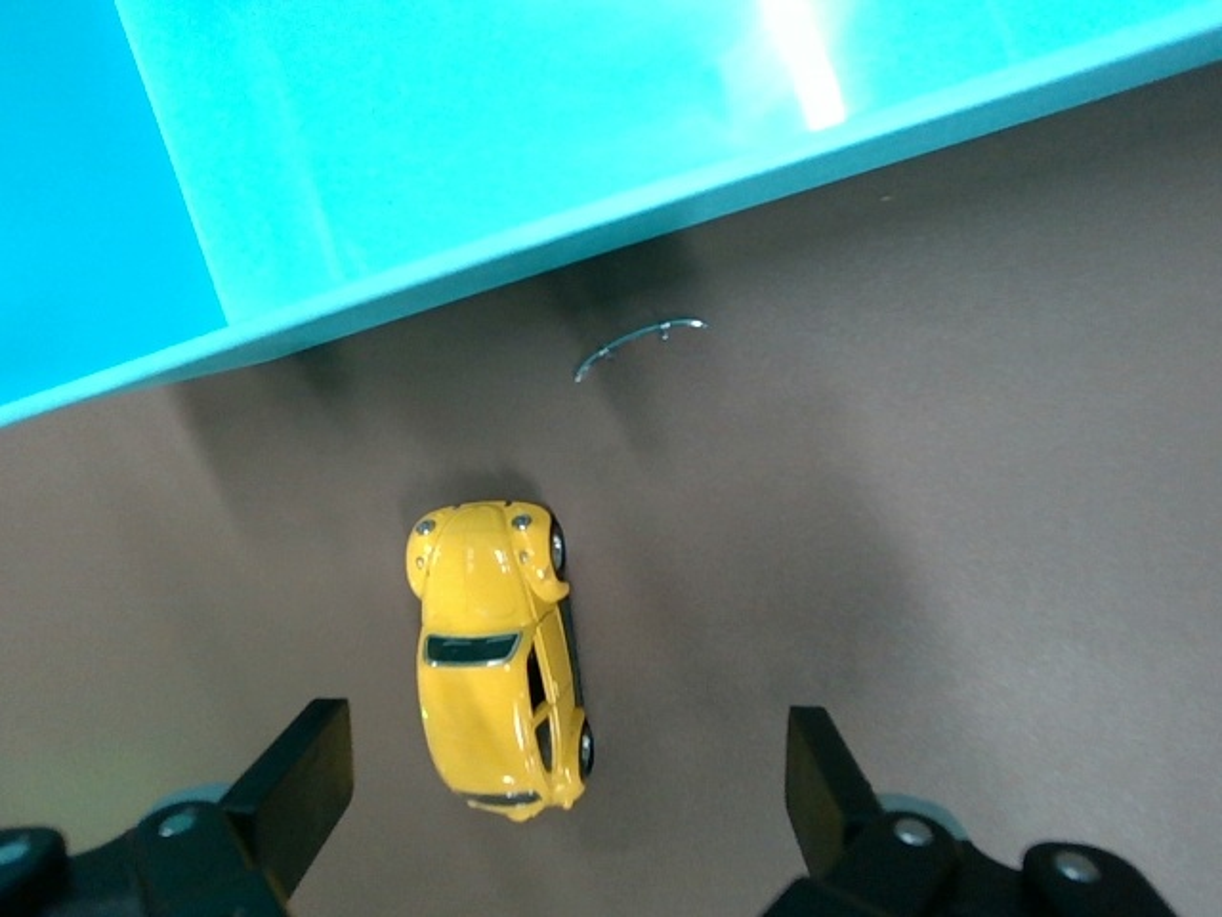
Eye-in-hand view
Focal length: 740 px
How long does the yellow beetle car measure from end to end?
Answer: Roughly 4.1 inches
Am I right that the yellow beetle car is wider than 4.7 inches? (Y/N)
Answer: N
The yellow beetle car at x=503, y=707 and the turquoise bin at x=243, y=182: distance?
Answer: Roughly 7.1 inches
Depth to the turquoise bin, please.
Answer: Roughly 9.1 inches
